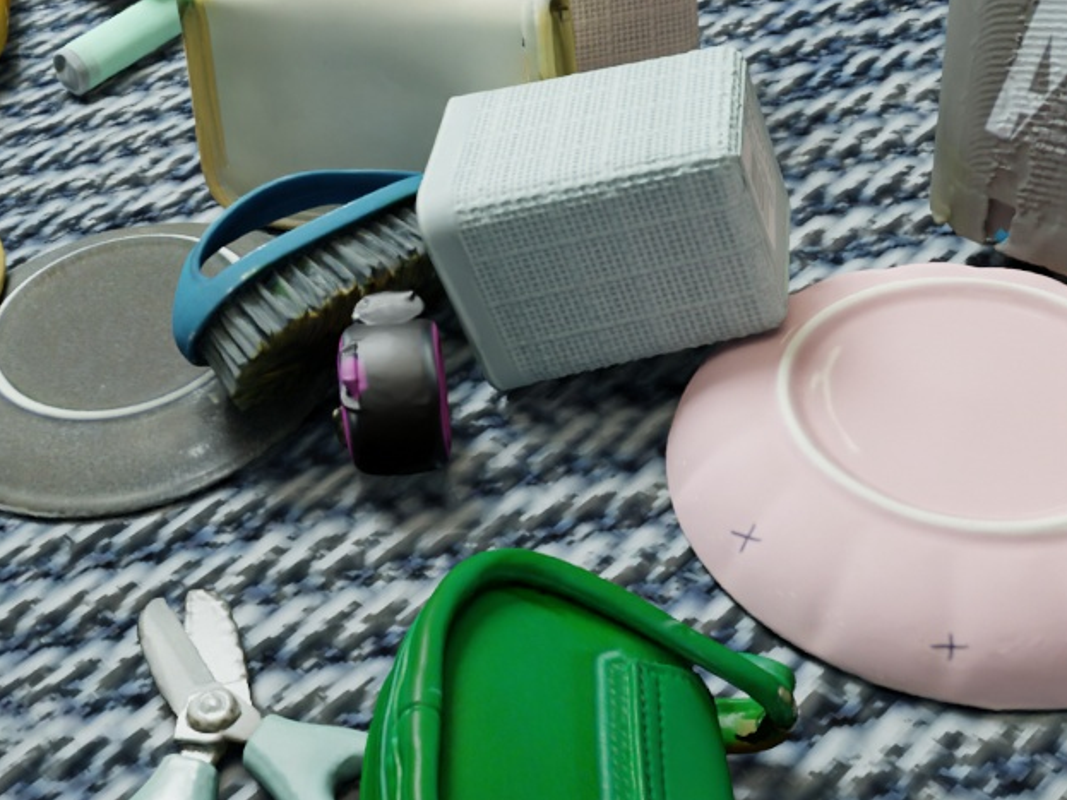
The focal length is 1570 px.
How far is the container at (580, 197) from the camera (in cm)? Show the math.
Opposite edges: (429, 255), (782, 175)
True size across the view ≈ 13.2 cm
Apparent size = √((782 - 429)² + (255 - 175)²) = 362 px
Depth = focal length · true size / apparent size = 1570 · 13.2 / 362 = 57.2 cm
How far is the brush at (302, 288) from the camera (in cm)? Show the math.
Opposite edges: (190, 363), (415, 174)
True size across the view ≈ 11.3 cm
Apparent size = √((415 - 190)² + (363 - 174)²) = 294 px
Depth = focal length · true size / apparent size = 1570 · 11.3 / 294 = 60.3 cm
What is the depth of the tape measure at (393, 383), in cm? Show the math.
Opposite edges: (383, 291), (404, 475)
True size across the view ≈ 6.6 cm
Apparent size = √((404 - 383)² + (475 - 291)²) = 185 px
Depth = focal length · true size / apparent size = 1570 · 6.6 / 185 = 56.0 cm
